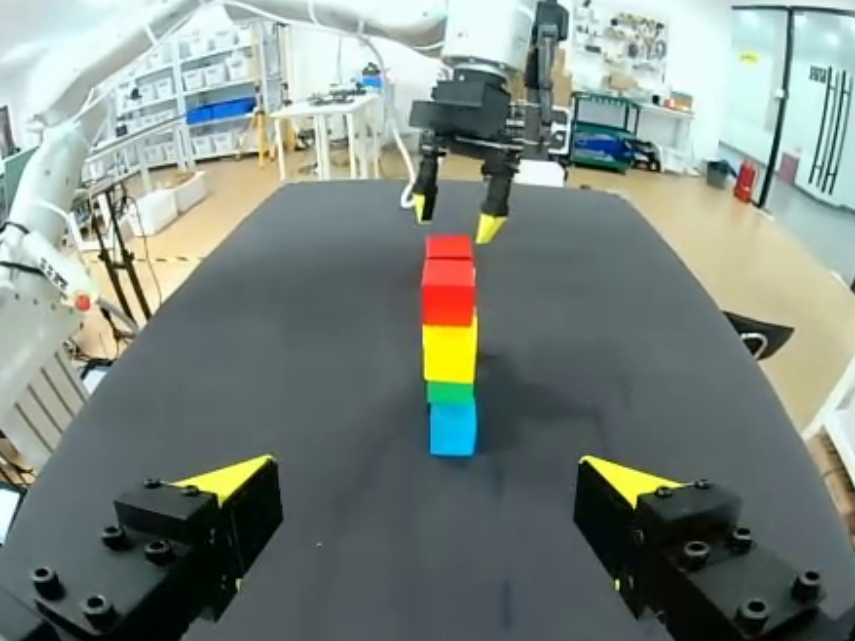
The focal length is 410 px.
Operator: is a 5 cm opening between the fingers too small for the red cube @ column 445, row 275?
A. No
B. Yes
Robot: A
Operator: For the red cube @ column 445, row 275 to reach the location of the yellow cube @ column 450, row 347, what distances along the camera's left/right, up/down and forward/back are needed?
A. right 0.3 cm, then up 4.2 cm, then forward 0.4 cm
B. right 0.3 cm, then down 4.2 cm, then forward 0.4 cm
Robot: B
